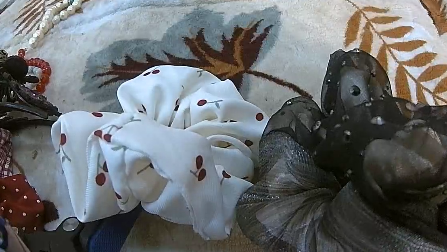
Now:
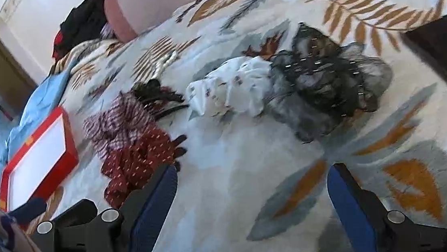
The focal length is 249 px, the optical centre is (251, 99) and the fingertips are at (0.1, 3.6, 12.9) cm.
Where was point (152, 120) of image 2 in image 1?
[6, 141]
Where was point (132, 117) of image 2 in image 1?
out of view
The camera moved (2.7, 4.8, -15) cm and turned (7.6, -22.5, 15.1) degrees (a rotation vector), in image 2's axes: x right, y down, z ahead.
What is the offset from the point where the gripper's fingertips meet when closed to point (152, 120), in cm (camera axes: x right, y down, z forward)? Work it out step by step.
In image 1: (6, 141)
Lens distortion: too large to triangulate
Depth ≈ 28.9 cm
Right of the camera ≈ -12.2 cm
Down from the camera ≈ 2.5 cm
Offset = (right, down, depth) − fingertips = (-12.2, 2.5, 28.9) − (0.1, 3.6, 12.9) = (-12.3, -1.1, 16.0) cm
Would the fingertips close on that exact spot? no
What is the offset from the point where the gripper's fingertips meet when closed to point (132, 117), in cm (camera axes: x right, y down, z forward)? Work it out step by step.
In image 1: out of view, so can't triangulate
Depth ≈ 25.8 cm
Right of the camera ≈ -13.6 cm
Down from the camera ≈ 2.0 cm
Offset = (right, down, depth) − fingertips = (-13.6, 2.0, 25.8) − (0.1, 3.6, 12.9) = (-13.7, -1.6, 12.9) cm
Would the fingertips close on that exact spot? no
